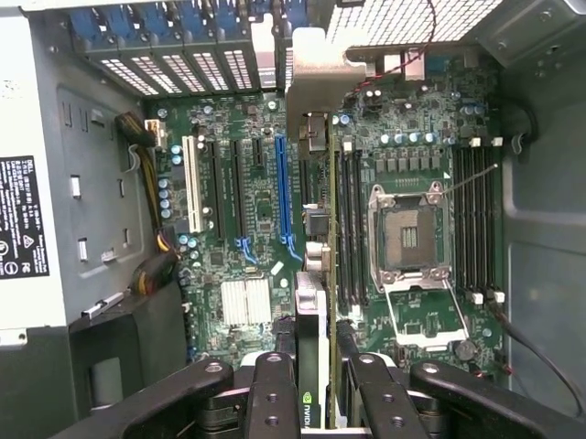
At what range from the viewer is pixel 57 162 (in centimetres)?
19.7

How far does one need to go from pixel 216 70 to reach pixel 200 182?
0.103 metres

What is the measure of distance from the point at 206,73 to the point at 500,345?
36.4cm

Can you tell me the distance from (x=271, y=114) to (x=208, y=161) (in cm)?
7.1

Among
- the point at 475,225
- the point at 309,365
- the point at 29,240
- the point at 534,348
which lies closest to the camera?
the point at 309,365

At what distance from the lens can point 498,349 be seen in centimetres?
34.9

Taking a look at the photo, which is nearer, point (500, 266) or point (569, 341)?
point (569, 341)

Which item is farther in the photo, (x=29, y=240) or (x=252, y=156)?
(x=252, y=156)

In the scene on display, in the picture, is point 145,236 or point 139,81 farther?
point 145,236

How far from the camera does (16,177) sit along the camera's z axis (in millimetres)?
187

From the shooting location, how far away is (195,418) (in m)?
0.093

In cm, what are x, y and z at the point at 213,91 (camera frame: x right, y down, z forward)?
(-6.9, -11.6, 31.6)

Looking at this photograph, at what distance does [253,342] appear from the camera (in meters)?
0.342

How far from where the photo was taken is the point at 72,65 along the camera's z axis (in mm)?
217

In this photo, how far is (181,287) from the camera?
1.106 feet

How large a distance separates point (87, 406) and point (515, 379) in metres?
0.357

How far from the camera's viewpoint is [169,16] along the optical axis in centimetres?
21.1

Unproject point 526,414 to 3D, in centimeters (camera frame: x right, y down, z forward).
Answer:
(5.1, 4.2, 7.8)

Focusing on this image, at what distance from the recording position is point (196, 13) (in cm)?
20.4

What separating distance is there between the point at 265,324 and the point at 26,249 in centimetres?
20.8

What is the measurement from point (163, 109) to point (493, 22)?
0.272 m

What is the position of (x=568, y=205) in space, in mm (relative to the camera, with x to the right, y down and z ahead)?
(205, -14, 265)

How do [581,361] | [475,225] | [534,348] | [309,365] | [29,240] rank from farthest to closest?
[475,225] → [534,348] → [581,361] → [29,240] → [309,365]
